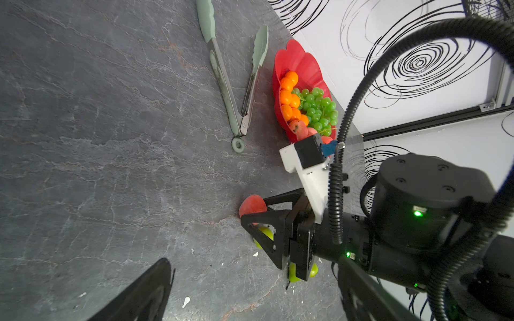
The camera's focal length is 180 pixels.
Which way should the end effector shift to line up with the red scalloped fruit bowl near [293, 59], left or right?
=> Right.
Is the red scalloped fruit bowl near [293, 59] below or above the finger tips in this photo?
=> Above.
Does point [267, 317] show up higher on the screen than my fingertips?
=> No.
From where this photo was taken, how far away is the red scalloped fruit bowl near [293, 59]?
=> 40.7 centimeters.
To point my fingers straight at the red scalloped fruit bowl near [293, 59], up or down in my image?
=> Up.
